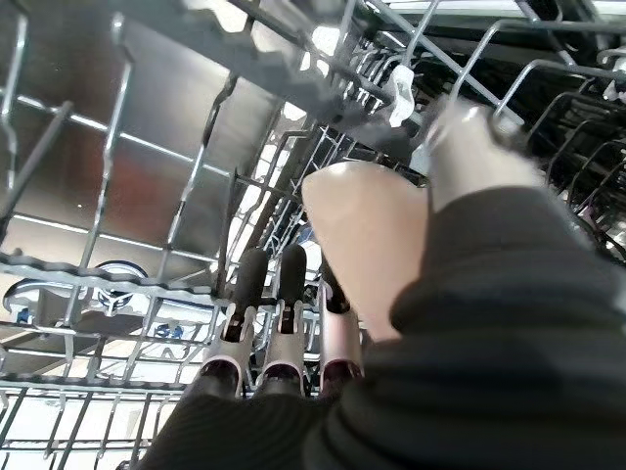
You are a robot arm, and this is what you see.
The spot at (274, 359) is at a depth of 10 cm.
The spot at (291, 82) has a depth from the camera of 9 cm.
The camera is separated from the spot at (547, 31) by 14 cm.
